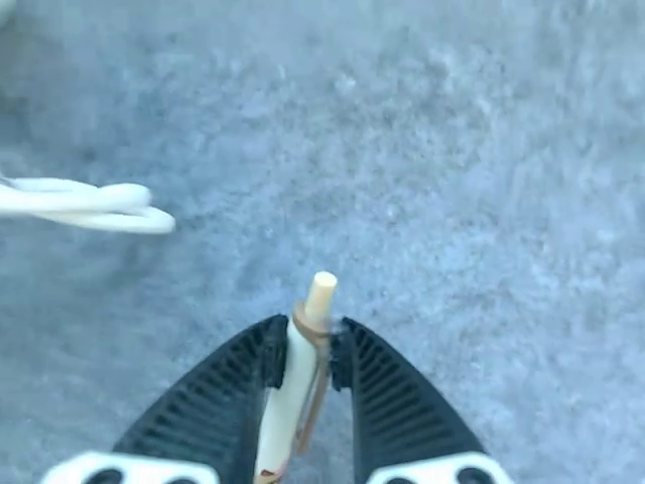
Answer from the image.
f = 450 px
- sensor-to-surface at <142, 291> distance: 197mm
- the surface at <59, 377> distance from viewpoint: 208mm
- measured distance the surface at <142, 291> to the surface at <104, 114>: 78mm
